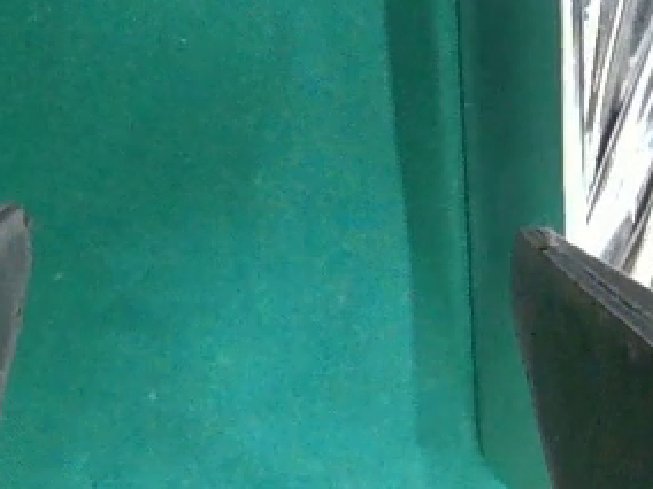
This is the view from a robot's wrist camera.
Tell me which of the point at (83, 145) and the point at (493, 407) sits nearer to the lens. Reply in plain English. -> That's the point at (83, 145).
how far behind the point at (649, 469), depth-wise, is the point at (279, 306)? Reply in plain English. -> Around 10.2 cm deeper.
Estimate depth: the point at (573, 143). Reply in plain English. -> Somewhere near 18.4 cm.
